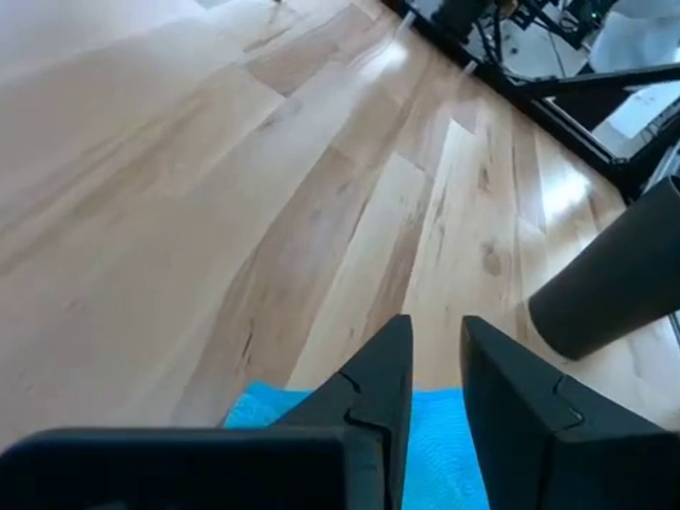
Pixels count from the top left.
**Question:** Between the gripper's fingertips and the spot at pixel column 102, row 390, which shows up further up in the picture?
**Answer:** the gripper's fingertips

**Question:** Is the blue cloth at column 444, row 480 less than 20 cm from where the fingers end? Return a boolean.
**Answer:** true

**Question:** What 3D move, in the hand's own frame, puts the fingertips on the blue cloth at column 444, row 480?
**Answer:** right by 0.9 cm, down by 10.9 cm, forward by 6.3 cm

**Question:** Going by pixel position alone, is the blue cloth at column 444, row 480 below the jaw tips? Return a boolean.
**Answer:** true

